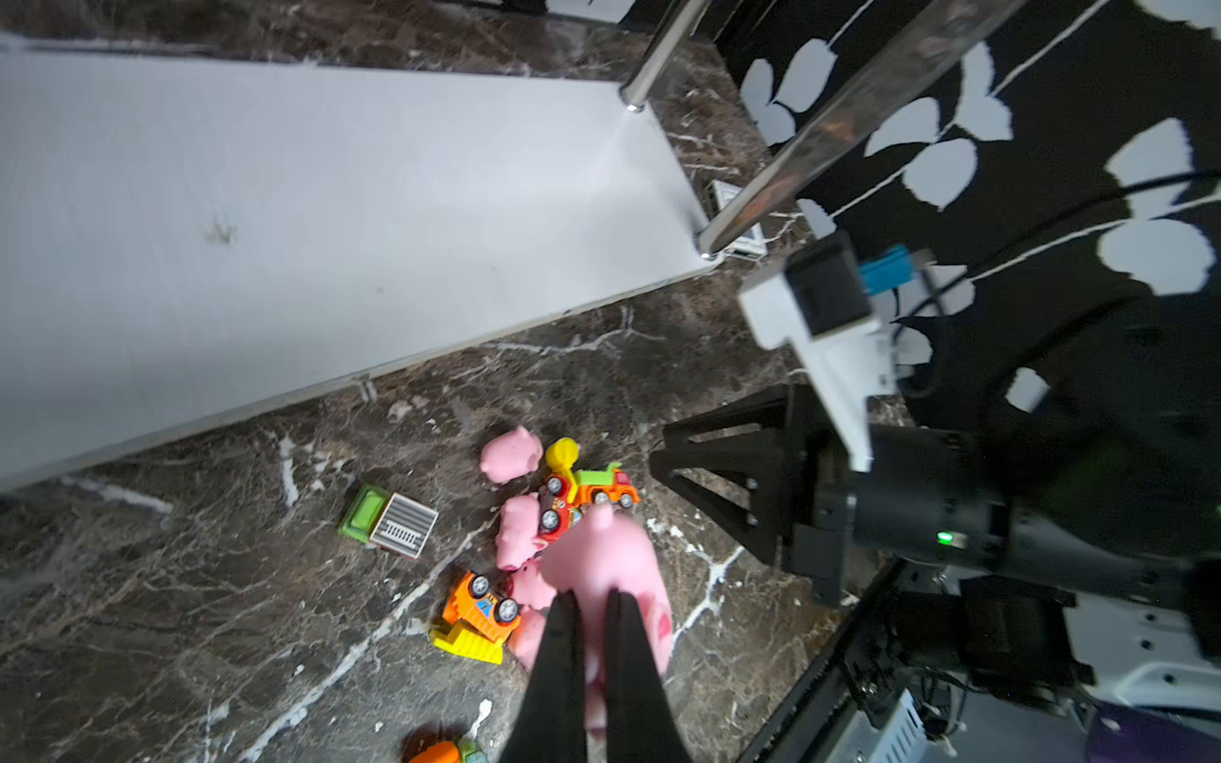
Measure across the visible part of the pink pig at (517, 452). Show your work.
Real size ~ 4.4 cm
Edges: (482, 470), (539, 441)
Size in pixels = sqrt((539 - 482)**2 + (470 - 441)**2) = 64 px
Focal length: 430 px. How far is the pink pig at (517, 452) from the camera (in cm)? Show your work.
Depth = focal length * real size / size in pixels = 430 * 4.4 / 64 = 29.6 cm
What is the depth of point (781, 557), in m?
0.213
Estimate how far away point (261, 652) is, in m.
0.232
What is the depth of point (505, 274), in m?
0.300
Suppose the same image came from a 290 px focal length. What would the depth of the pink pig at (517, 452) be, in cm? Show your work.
Depth = focal length * real size / size in pixels = 290 * 4.4 / 64 = 19.9 cm
